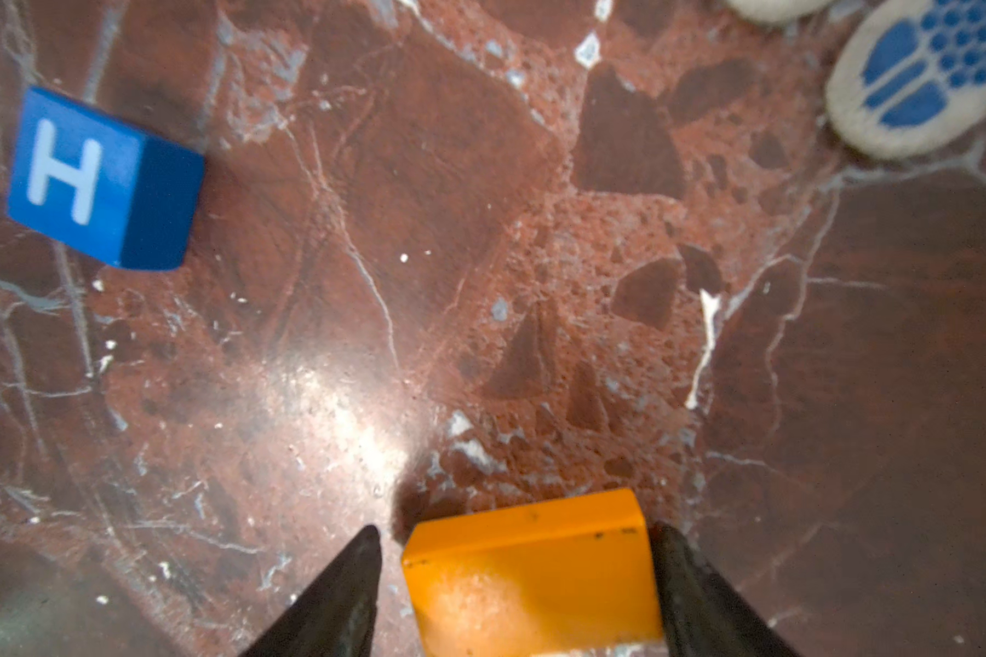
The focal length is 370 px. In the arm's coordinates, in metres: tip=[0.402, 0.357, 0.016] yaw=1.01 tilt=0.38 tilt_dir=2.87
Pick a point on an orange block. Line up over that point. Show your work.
Orange block: pixel (536, 575)
Spot straight below the gripper: (508, 542)
Offset right in the image ≈ 0.008 m
Offset up in the image ≈ 0.000 m
Image right, in the arm's axes = (cos(yaw), sin(yaw)) = (cos(1.01), sin(1.01)) = (0.532, 0.847)
Image up, in the arm's axes = (-sin(yaw), cos(yaw)) = (-0.847, 0.532)
Move = offset right × image right + offset up × image up = 0.008 × (0.532, 0.847) + 0.000 × (-0.847, 0.532) = (0.004, 0.007) m
Goal = tip + move = (0.402, 0.357) + (0.004, 0.007) = (0.406, 0.364) m
Length of the move = √(0.004² + 0.007²) = 0.008 m
Lined up before the move (within 0.02 m)? 0.008 < 0.02, so yes
